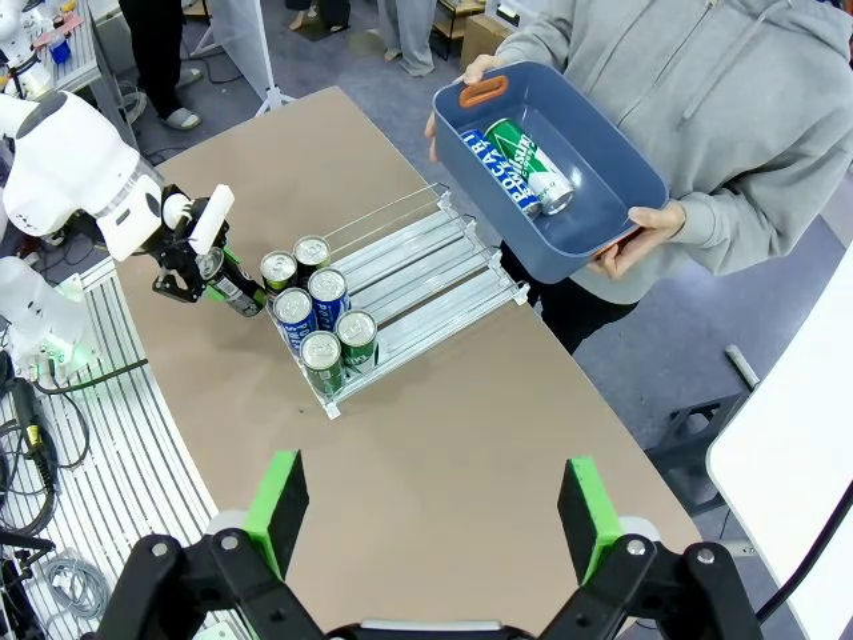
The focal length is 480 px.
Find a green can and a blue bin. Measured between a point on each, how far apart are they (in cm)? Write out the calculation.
Green can: pixel (356, 326), depth ≈ 60.7 cm
Blue bin: pixel (615, 180), depth ≈ 59.5 cm
Gap in the image plane ≈ 39.7 cm
Depth gap = 60.7 - 59.5 = 1.2 cm
Total distance = sqrt(gap in the image plane^2 + depth gap^2) = sqrt(39.7^2 + 1.2^2) = 39.7 cm
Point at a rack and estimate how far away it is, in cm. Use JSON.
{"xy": [416, 266], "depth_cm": 80.6}
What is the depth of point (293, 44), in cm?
235.7
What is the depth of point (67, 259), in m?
1.677
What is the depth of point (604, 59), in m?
0.547
